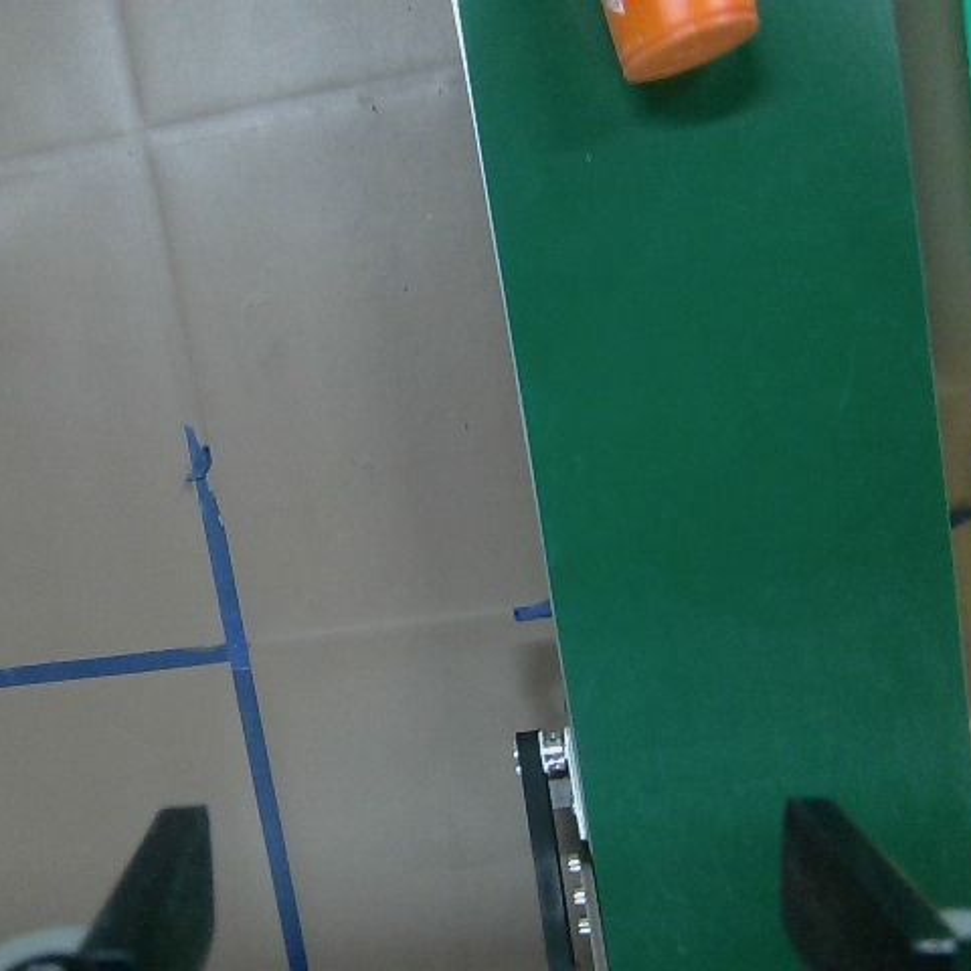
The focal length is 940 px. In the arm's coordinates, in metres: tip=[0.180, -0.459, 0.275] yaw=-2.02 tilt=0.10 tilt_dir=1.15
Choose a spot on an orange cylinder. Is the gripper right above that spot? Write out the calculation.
Orange cylinder: pixel (664, 39)
Where the gripper would land: (512, 552)
Gap right in the picture ≈ 0.053 m
Gap up in the picture ≈ 0.190 m
Picture right, in the arm's axes = (cos(yaw), sin(yaw)) = (cos(-2.02), sin(-2.02)) = (-0.434, -0.901)
Picture up, in the arm's axes = (-sin(yaw), cos(yaw)) = (0.901, -0.434)
Move = gap right × picture right + gap up × picture up = 0.053 × (-0.434, -0.901) + 0.190 × (0.901, -0.434) = (0.148, -0.130) m
Goal = tip + move = (0.180, -0.459) + (0.148, -0.130) = (0.328, -0.589) m
Length of the move = √(0.148² + (-0.130)²) = 0.197 m
Lined up (within 0.02 m)? 0.197 ≥ 0.02, so no
